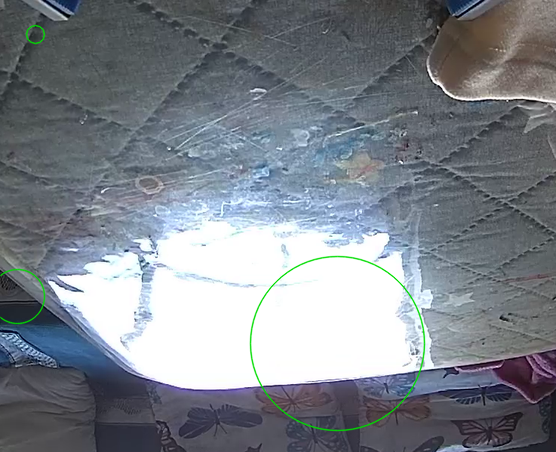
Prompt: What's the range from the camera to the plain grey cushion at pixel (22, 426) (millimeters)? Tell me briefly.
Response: 1780 mm from the camera.

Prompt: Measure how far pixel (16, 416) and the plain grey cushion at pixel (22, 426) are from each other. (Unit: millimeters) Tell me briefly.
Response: That's roughly 41 mm.

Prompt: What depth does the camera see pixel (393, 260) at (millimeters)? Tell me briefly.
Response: It's roughly 306 mm from the lens.

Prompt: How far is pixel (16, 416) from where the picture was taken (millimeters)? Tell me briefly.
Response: Maybe 1782 mm.

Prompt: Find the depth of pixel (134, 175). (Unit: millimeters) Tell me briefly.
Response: Roughly 236 mm.

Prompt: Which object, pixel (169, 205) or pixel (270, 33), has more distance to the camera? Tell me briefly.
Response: Pixel (169, 205), it's more distant.

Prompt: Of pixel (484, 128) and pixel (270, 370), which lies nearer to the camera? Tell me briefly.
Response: It looks like pixel (484, 128) is nearer.

